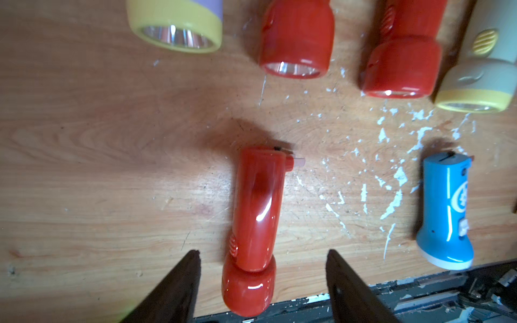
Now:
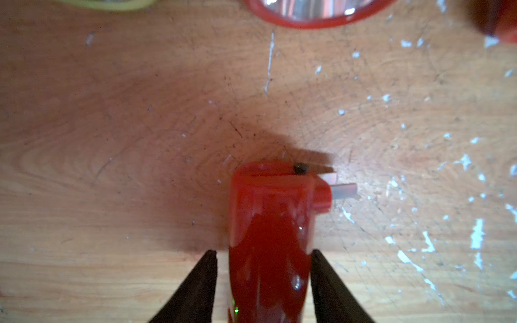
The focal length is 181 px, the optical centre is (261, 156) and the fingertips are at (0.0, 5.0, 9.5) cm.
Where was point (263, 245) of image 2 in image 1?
[259, 187]
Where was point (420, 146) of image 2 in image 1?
[335, 142]
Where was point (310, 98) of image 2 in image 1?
[282, 111]
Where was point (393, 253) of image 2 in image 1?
[323, 205]
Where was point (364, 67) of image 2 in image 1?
[309, 99]
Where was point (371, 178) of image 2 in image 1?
[312, 159]
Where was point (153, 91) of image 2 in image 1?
[192, 98]
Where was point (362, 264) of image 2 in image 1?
[307, 213]
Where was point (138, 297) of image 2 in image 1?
[152, 247]
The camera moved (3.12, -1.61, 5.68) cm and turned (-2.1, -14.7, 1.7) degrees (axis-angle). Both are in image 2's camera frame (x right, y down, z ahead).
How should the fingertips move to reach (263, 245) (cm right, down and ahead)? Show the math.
In image 1: (259, 187)
Lens distortion: small
With the camera's turn undone = (259, 187) rotated by (2.1, 14.7, -1.7) degrees = (307, 180)
Parallax in y = 180 - 245 = -65 px
Pixels from centre = 180 - 156 = 24 px
Depth = (focal length × move down - pixels from centre × move ahead) / parallax = (181 × (-1.61) - 24 × 5.68) / (-65) = (-291.41 - 136.32) / (-65) = -427.73 / (-65) = 6.6 cm
Right of the camera ≈ 0.1 cm
Down from the camera ≈ 3.0 cm
Offset = (right, down, depth) - fingertips = (0.1, 3.0, 6.6) - (0.0, 5.0, 9.5) = (0.1, -2.0, -2.9) cm
Between the fingers? no
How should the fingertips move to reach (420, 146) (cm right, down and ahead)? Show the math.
In image 1: (335, 142)
Lens distortion: small
With the camera's turn undone = (335, 142) rotated by (2.1, 14.7, -1.7) degrees = (397, 129)
Parallax in x = 397 - 420 = -23 px
Pixels from centre = 397 - 261 = 136 px
Depth = (focal length × move right - pixels from centre × move ahead) / parallax = (181 × 3.12 - 136 × 5.68) / (-23) = (564.72 - 772.48) / (-23) = -207.76 / (-23) = 9.0 cm
Right of the camera = (x - centre x) × depth / focal length = (420 - 261) × 9.0 / 181 = 7.9 cm
Down from the camera = (y - centre y) × depth / focal length = (146 - 156) × 9.0 / 181 = -0.5 cm
Offset = (right, down, depth) - fingertips = (7.9, -0.5, 9.0) - (0.0, 5.0, 9.5) = (7.9, -5.5, -0.5) cm
Between the fingers? no
